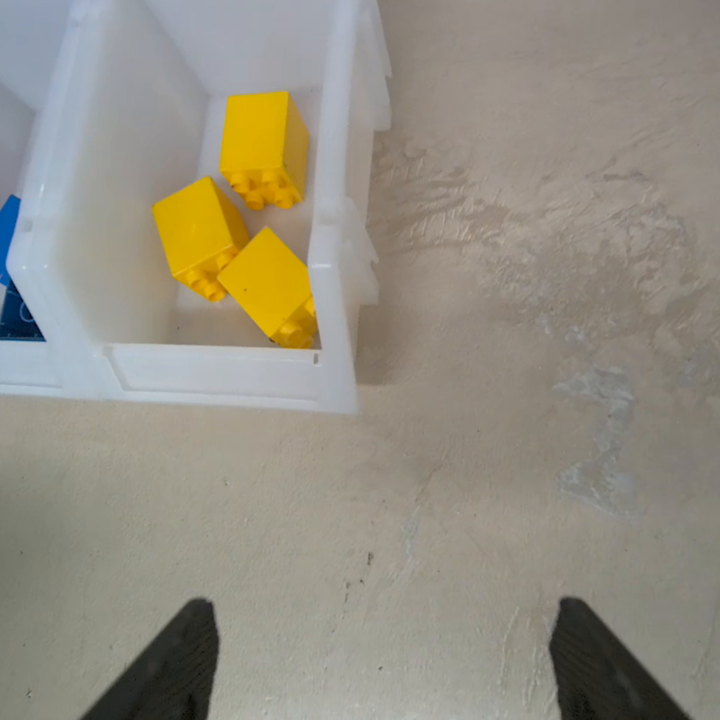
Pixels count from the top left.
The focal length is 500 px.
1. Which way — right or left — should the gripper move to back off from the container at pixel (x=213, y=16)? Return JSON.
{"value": "right"}
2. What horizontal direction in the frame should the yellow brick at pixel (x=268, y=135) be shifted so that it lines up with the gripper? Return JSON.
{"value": "right"}
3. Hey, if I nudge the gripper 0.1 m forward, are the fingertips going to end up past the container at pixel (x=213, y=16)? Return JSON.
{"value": false}
